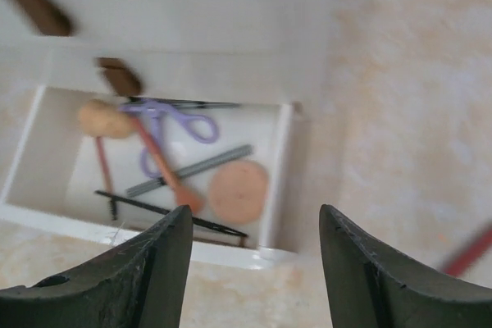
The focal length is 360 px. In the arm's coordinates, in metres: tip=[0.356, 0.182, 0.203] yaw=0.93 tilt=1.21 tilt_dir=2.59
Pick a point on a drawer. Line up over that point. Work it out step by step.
Drawer: at (49, 201)
Where the gripper would land: (302, 250)
Gap right in the image ≈ -0.250 m
Gap up in the image ≈ 0.047 m
Image right, in the arm's axes = (cos(yaw), sin(yaw)) = (cos(0.93), sin(0.93)) = (0.598, 0.802)
Image up, in the arm's axes = (-sin(yaw), cos(yaw)) = (-0.802, 0.598)
Move = gap right × image right + gap up × image up = -0.250 × (0.598, 0.802) + 0.047 × (-0.802, 0.598) = (-0.187, -0.172) m
Goal = tip + move = (0.356, 0.182) + (-0.187, -0.172) = (0.169, 0.010) m
Distance to move = √((-0.187)² + (-0.172)²) = 0.254 m
Lined up to begin with (within 0.02 m)? 0.254 ≥ 0.02, so no
